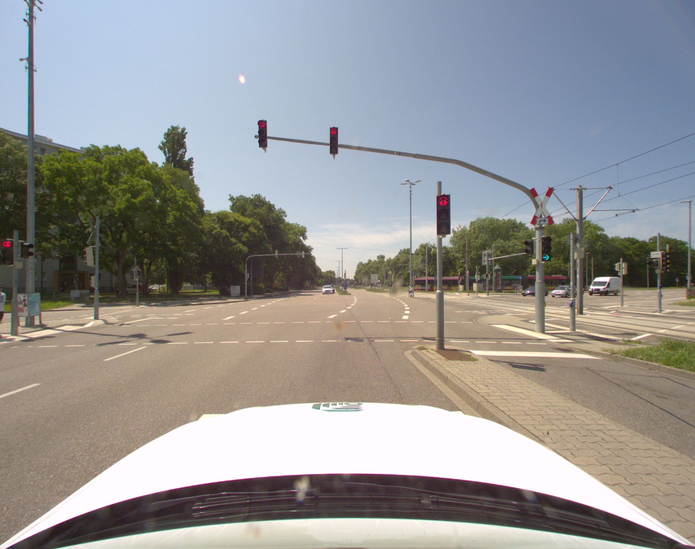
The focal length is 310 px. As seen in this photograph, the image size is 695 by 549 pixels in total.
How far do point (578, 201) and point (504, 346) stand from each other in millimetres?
15043

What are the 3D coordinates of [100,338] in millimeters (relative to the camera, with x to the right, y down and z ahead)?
(-7544, 1934, 9067)

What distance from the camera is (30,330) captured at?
10.8 m

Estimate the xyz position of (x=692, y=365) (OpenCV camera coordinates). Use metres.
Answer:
(6.11, 1.60, 5.79)

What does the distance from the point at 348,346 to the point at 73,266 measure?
62032mm

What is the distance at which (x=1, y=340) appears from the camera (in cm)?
898

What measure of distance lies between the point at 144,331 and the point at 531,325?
47.3 ft

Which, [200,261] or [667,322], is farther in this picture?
[200,261]

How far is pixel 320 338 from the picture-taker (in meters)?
8.71

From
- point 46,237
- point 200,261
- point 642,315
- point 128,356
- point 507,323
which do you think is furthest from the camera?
point 200,261

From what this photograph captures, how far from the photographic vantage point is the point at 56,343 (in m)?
8.40

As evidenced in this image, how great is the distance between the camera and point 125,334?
9939mm

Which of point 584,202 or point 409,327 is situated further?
point 584,202

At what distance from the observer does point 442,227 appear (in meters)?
6.52

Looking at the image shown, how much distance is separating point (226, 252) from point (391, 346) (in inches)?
1351

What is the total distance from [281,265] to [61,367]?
210 ft

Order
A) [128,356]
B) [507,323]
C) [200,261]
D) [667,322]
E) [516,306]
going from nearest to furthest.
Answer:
[128,356]
[507,323]
[667,322]
[516,306]
[200,261]

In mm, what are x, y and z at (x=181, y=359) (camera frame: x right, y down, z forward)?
(-3456, 1747, 6250)

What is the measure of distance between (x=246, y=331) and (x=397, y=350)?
5.47 m

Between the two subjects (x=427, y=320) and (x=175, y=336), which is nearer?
(x=175, y=336)

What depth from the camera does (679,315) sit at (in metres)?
17.2

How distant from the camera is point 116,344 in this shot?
323 inches

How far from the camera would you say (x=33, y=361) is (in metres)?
6.38
